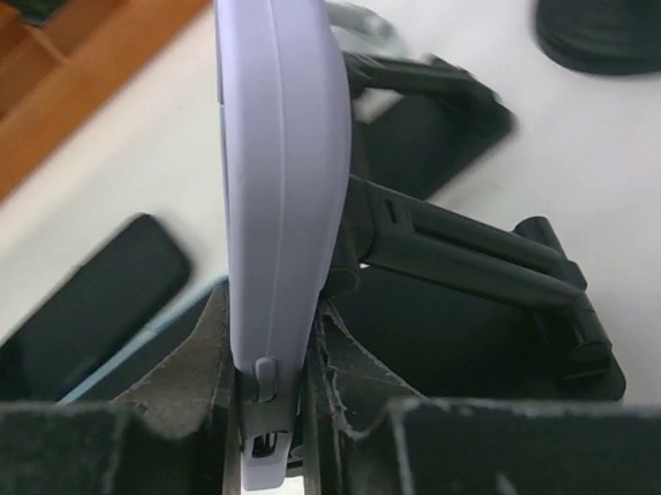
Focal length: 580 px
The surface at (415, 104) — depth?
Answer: About 344mm.
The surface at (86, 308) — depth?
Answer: About 354mm.
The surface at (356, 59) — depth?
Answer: About 269mm.
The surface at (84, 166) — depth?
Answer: About 451mm.
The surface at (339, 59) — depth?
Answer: About 75mm.
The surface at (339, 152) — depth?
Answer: About 75mm.
